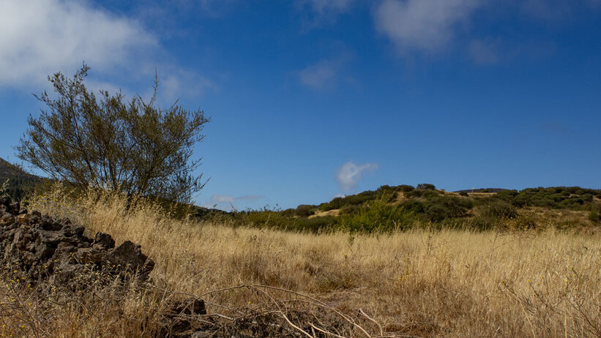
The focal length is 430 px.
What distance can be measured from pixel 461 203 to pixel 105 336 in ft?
83.1

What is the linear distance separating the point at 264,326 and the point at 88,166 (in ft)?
37.2

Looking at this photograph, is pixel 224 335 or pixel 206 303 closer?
pixel 224 335

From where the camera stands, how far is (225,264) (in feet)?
23.2

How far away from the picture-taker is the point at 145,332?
3.56 m

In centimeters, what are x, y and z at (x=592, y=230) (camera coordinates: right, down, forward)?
(750, 169, 1217)

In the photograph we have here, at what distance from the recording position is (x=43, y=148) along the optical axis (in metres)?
12.4

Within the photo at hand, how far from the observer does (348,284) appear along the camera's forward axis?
7137 millimetres

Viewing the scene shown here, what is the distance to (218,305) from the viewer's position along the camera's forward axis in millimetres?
3730

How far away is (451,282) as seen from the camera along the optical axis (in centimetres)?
622

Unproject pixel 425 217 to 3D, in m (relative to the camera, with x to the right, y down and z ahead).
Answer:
(5.41, 2.28, 19.81)

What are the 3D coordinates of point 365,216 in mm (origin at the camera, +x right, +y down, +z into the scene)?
(2032, 1638, 14303)

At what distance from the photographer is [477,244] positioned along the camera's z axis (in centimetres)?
846

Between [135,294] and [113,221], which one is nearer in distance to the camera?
[135,294]

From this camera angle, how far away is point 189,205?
13.1 m

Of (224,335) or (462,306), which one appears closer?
(224,335)

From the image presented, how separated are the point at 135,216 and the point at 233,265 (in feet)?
8.21

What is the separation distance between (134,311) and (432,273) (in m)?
4.56

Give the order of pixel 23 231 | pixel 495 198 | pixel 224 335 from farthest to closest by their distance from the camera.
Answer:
pixel 495 198, pixel 23 231, pixel 224 335

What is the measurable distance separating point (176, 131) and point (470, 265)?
944 centimetres

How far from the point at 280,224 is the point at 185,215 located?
4277mm

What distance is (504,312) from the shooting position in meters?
4.63

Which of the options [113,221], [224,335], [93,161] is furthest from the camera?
[93,161]
